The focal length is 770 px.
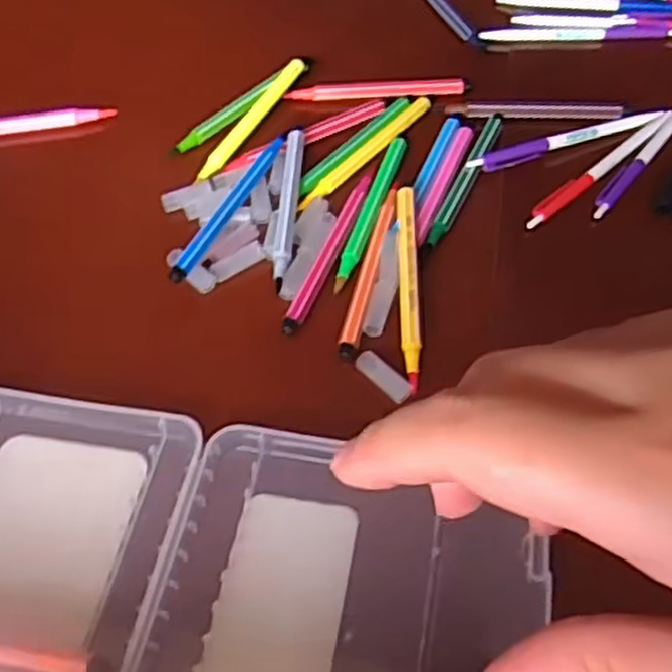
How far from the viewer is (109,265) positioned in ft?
1.419

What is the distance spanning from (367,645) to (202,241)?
8.63 inches

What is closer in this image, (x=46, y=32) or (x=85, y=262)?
(x=85, y=262)

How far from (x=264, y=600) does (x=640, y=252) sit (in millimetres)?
273

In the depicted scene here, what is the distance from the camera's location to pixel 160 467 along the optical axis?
1.175ft

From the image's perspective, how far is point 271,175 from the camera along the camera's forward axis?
0.459 m

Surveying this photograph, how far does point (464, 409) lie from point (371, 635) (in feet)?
0.676

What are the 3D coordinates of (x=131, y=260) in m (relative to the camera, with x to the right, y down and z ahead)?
(-0.114, -0.042, 0.432)

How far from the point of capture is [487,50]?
52.6 centimetres

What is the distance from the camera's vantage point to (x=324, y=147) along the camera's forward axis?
465 mm

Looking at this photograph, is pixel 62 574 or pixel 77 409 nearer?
pixel 62 574

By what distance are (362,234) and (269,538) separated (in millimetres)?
178

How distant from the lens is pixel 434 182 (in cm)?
44.9

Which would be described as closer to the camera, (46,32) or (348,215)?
(348,215)

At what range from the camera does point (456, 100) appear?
1.617 feet

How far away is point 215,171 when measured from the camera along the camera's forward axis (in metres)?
0.467

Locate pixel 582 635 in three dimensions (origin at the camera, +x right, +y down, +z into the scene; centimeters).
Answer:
(4.6, 5.6, 14.4)

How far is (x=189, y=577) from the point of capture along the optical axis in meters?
0.326

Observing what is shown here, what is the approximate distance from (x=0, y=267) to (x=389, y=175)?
230mm

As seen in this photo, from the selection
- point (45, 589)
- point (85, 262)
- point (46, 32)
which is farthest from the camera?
point (46, 32)

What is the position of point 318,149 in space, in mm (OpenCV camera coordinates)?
(-10, -114, 463)

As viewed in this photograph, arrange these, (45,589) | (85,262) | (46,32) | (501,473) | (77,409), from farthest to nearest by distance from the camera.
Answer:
1. (46,32)
2. (85,262)
3. (77,409)
4. (45,589)
5. (501,473)

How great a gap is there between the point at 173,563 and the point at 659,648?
0.231 metres
